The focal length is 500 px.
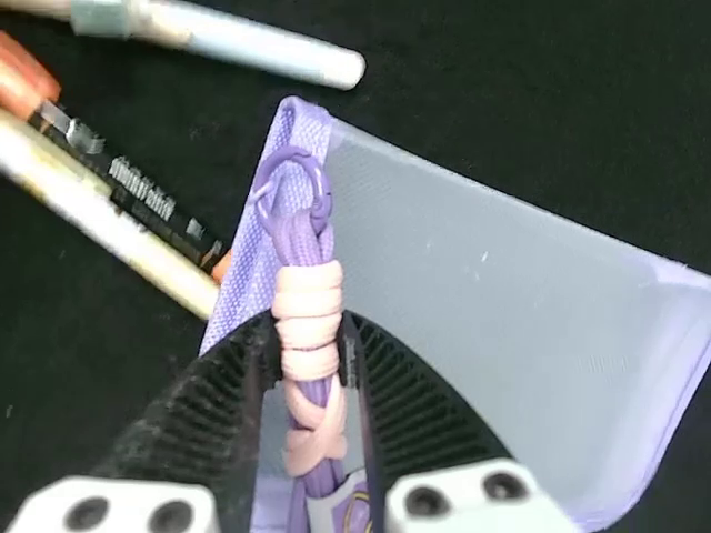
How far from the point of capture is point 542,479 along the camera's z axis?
0.719ft

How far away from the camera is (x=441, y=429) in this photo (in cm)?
9.3

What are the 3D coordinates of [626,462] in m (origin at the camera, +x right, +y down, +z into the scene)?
(0.118, 0.089, 0.228)

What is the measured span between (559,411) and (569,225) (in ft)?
0.265

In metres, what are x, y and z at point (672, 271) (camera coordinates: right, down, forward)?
(0.141, 0.002, 0.230)

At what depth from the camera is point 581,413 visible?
222 millimetres

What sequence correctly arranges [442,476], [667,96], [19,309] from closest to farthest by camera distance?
[442,476] < [19,309] < [667,96]

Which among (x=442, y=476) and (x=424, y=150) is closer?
(x=442, y=476)

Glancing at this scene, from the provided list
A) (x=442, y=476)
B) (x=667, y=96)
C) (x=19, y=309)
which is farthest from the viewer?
(x=667, y=96)

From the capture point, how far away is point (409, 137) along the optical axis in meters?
0.196

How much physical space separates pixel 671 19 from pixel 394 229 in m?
0.164

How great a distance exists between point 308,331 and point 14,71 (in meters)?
0.126

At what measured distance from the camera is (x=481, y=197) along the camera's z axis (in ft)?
0.667

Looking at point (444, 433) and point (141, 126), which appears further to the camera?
point (141, 126)

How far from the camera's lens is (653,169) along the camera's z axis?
0.226 meters

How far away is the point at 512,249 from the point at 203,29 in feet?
0.465

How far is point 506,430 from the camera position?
0.705 ft

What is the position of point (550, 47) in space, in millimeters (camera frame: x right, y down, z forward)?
(78, -93, 212)

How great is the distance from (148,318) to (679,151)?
23.6 centimetres

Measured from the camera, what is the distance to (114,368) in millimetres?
172

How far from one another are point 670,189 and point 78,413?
256 millimetres

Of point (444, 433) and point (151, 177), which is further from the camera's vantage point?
point (151, 177)

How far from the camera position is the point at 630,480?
9.00 inches
